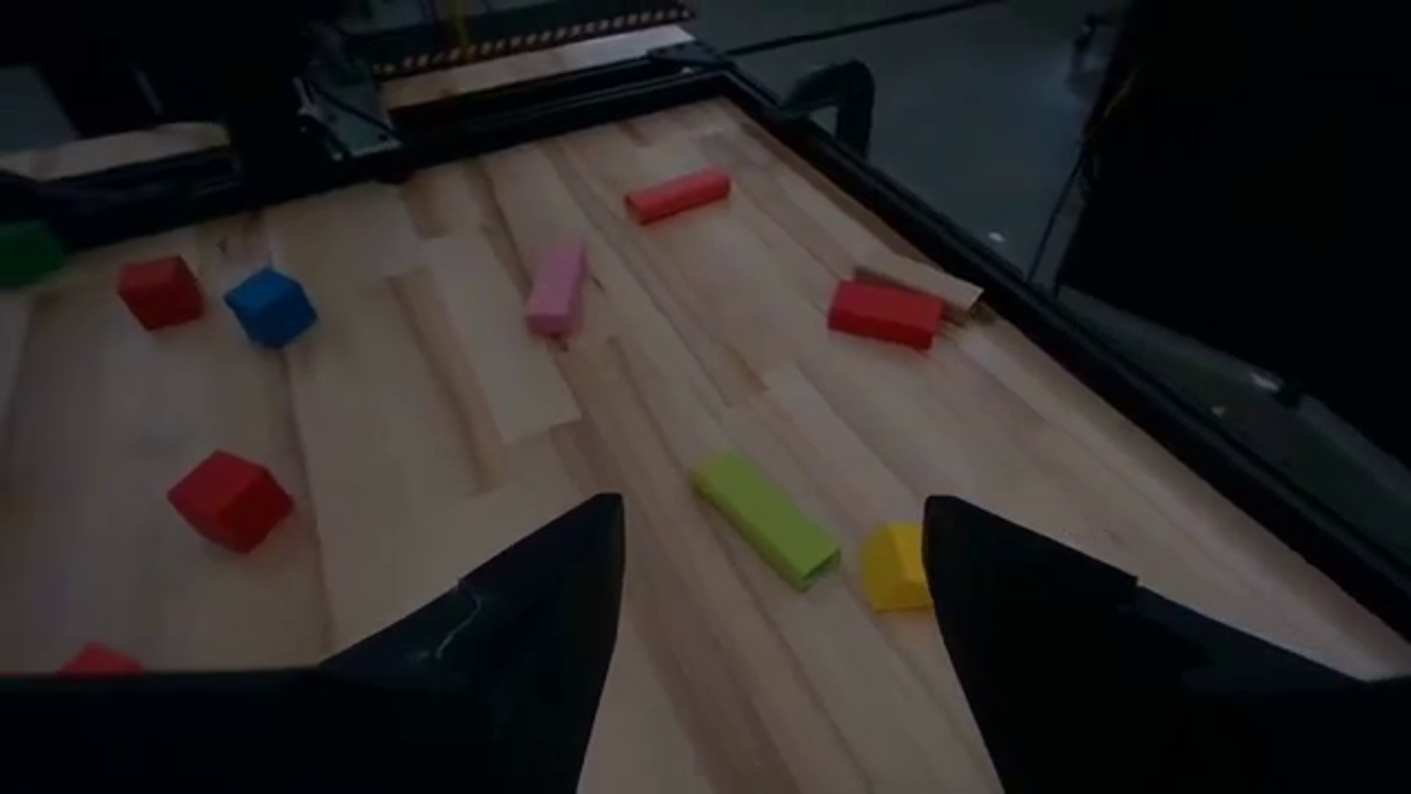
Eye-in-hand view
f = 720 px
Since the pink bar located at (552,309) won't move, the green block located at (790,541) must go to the left in the image to meet it.
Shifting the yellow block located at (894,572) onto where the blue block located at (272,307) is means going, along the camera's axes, 12.7 inches to the left, 4.8 inches up and 4.4 inches forward.
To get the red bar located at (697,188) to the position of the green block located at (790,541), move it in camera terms 1.7 inches to the right, 8.3 inches down and 8.1 inches back.
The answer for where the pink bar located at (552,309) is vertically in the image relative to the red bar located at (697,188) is down.
